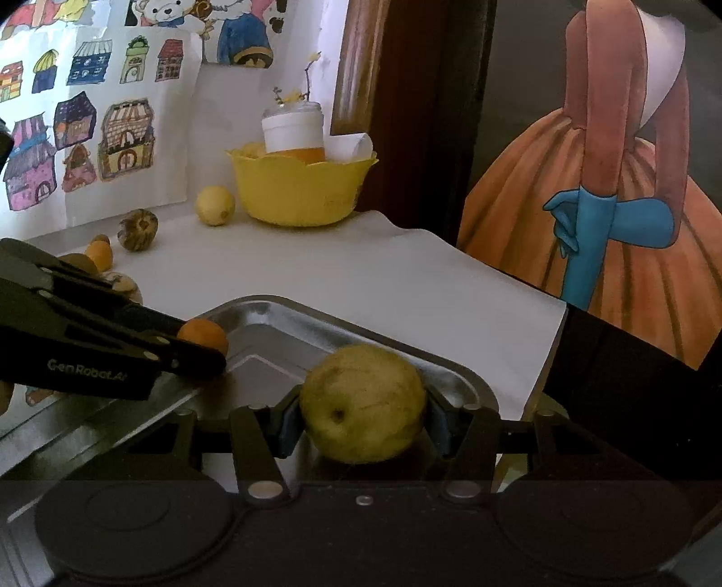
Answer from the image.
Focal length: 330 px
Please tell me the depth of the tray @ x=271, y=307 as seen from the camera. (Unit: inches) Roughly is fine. 10 in
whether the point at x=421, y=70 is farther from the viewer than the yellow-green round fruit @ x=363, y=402 yes
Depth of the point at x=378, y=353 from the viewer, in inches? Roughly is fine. 5 in
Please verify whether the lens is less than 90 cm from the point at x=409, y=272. yes
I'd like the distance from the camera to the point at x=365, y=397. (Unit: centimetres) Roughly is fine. 11 cm
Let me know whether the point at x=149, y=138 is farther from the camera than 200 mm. yes
